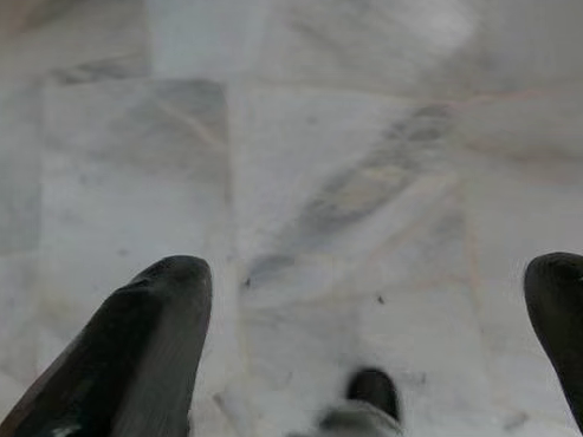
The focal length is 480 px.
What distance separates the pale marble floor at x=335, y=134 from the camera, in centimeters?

70.0 centimeters.

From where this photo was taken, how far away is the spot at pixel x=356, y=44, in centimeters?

72.6 centimeters.

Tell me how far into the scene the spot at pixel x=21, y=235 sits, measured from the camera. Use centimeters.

81.3 centimeters.

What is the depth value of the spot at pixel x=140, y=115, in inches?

32.0 inches.

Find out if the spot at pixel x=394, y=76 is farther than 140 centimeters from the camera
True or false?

False.

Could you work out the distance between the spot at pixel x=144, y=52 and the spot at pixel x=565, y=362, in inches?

34.3 inches.

